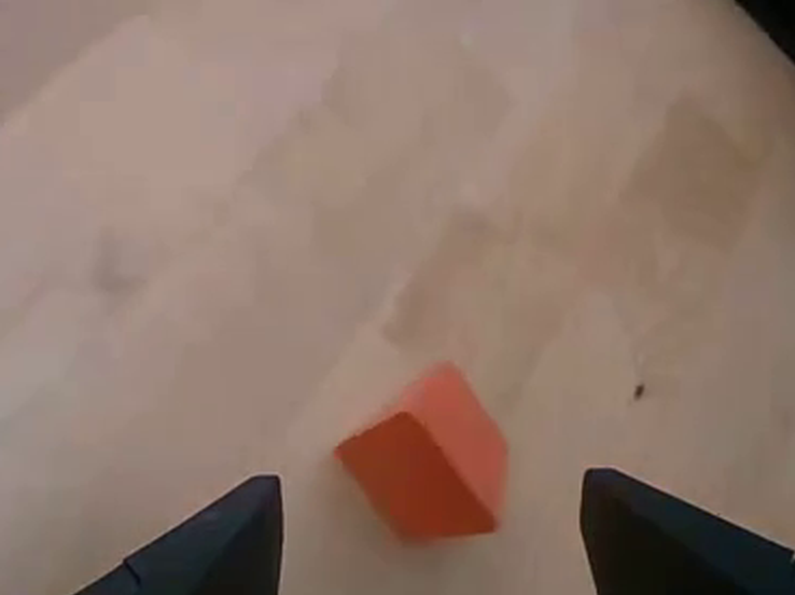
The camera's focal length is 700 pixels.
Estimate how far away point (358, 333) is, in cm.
17.7
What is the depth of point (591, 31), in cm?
24.3
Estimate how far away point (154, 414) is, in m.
0.152
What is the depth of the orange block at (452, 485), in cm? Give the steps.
Actual span ~ 3.2 cm
Endpoints: (392, 406), (487, 531)
Apparent span = sqrt((487 - 392)**2 + (531 - 406)**2) = 157 px
Depth = focal length * actual span / apparent span = 700 * 3.2 / 157 = 14.3 cm
